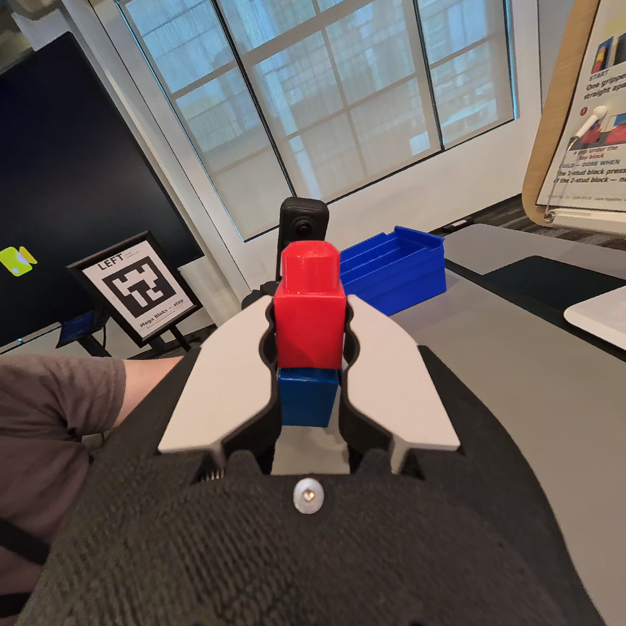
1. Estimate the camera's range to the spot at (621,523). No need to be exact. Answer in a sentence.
Measured from the camera, the spot at (621,523) is 0.2 m away.
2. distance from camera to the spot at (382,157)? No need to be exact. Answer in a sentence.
From the lens, the spot at (382,157) is about 2.7 m away.
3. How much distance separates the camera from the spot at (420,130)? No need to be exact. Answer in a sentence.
Relative to the camera, the spot at (420,130) sits at a depth of 2.6 m.
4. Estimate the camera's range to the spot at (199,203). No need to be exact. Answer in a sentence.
The z-distance from the camera to the spot at (199,203) is 2.6 m.
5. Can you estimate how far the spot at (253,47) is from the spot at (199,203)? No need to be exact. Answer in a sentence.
Going straight from the spot at (199,203) to the spot at (253,47) covers 1.4 m.
